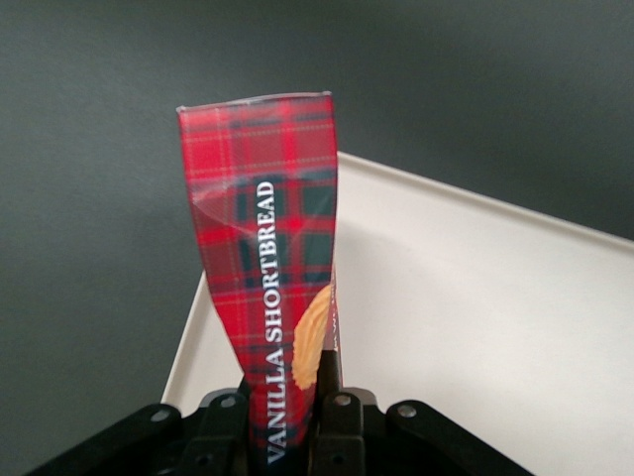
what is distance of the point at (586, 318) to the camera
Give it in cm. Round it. approximately 28 centimeters
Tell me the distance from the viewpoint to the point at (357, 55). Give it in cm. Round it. approximately 29 centimeters
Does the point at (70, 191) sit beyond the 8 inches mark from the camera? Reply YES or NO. YES
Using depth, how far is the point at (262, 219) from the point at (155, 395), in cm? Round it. approximately 23 centimeters
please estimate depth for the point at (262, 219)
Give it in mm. approximately 94 millimeters
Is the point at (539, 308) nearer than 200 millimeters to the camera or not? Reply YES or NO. NO
